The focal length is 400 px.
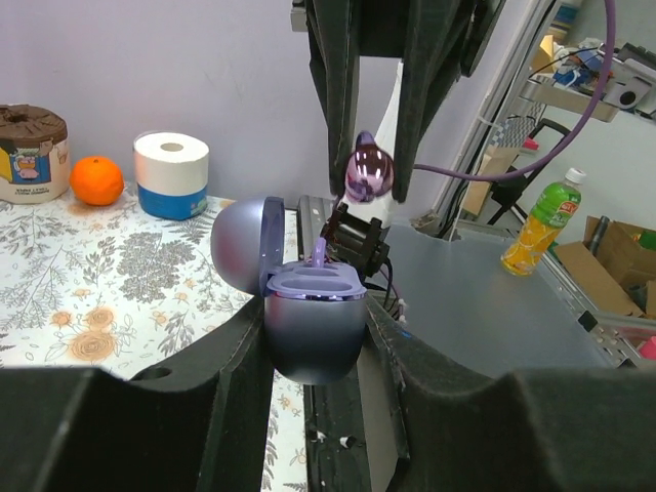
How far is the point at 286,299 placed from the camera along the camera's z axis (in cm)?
9.7

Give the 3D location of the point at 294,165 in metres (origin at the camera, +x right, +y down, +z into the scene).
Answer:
(-0.049, -0.163, 0.779)

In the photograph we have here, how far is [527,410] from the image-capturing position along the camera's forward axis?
0.114ft

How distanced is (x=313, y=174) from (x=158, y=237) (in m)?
0.322

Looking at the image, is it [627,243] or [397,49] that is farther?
[627,243]

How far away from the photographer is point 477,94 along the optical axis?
72.9 centimetres

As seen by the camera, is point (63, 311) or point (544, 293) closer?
point (63, 311)

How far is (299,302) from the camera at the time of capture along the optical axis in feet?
0.313

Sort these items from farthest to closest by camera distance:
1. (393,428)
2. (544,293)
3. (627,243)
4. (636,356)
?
(627,243) → (544,293) → (636,356) → (393,428)

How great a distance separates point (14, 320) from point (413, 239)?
0.653m

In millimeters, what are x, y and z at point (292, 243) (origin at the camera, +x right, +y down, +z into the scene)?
(-47, -11, 693)

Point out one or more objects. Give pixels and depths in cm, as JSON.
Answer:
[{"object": "toilet roll", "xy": [171, 174], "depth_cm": 61.2}, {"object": "lavender charging case", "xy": [313, 328], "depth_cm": 9.6}]

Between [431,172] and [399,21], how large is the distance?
0.681m

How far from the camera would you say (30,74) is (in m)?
0.651

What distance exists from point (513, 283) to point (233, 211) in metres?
0.776

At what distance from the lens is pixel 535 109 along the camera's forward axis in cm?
73.5

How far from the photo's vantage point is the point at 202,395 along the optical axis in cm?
6.0

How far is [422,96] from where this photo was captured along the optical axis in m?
0.132
